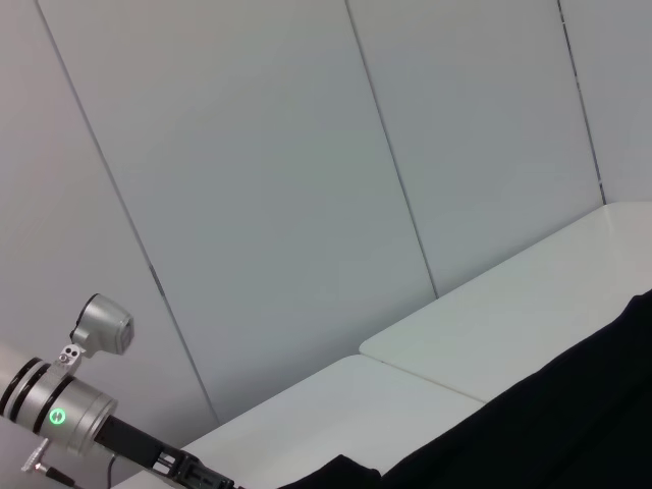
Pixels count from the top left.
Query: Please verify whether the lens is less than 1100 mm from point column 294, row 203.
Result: Yes.
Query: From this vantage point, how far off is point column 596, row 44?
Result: About 38.8 in.
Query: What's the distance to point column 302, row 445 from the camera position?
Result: About 27.4 in.
